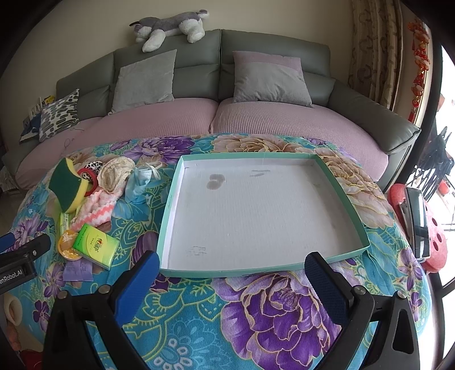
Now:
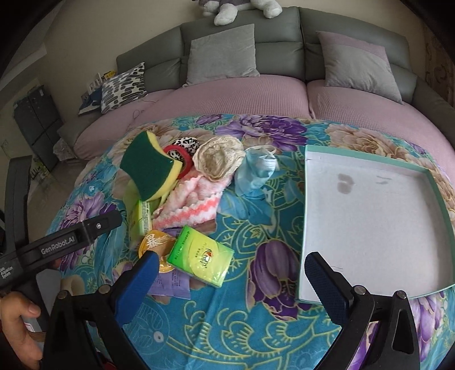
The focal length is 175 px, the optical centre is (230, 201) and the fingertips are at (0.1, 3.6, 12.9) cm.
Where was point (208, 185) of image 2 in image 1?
[106, 196]
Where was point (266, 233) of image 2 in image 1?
[144, 227]
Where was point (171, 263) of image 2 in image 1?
[75, 249]
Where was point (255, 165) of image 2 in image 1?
[138, 177]
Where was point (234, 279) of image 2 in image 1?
[121, 263]
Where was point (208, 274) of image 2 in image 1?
[99, 257]
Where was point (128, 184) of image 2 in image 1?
[55, 201]
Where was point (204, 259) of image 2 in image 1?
[96, 245]
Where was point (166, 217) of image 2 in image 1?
[77, 222]
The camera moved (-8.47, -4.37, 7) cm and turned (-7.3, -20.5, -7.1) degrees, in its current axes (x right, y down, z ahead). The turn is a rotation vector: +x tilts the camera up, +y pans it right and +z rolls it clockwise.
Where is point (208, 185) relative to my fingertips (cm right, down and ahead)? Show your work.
In image 1: (106, 196)
Lens distortion: too large to triangulate
Depth by eye ≈ 24.1 cm
Right of the camera = (x - centre x) × depth / focal length = (208 - 230) × 24.1 / 175 = -3.0 cm
Down from the camera = (y - centre y) × depth / focal length = (185 - 201) × 24.1 / 175 = -2.2 cm
Offset = (right, down, depth) - fingertips = (-3.0, -2.2, 24.1) - (0.1, 3.6, 12.9) = (-3.1, -5.8, 11.2) cm
If I closed now, would that point be between the fingertips? no
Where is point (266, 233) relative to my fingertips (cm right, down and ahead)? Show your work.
In image 1: (144, 227)
Lens distortion: too large to triangulate
Depth by eye ≈ 21.0 cm
Right of the camera ≈ 4.4 cm
Down from the camera ≈ 4.0 cm
Offset = (right, down, depth) - fingertips = (4.4, 4.0, 21.0) - (0.1, 3.6, 12.9) = (4.3, 0.4, 8.1) cm
If I closed now, would that point be between the fingertips? no
